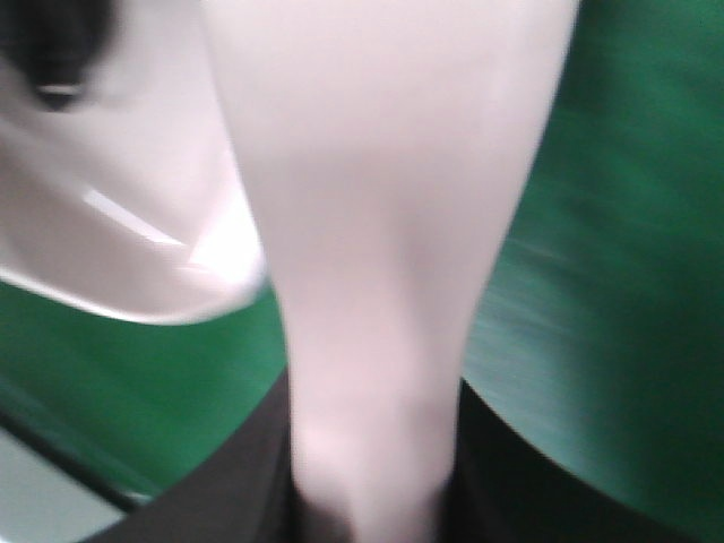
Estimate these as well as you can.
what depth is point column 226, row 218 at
Around 18.8 cm.
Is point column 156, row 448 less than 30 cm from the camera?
Yes.
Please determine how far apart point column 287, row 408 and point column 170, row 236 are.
Around 12.1 cm.
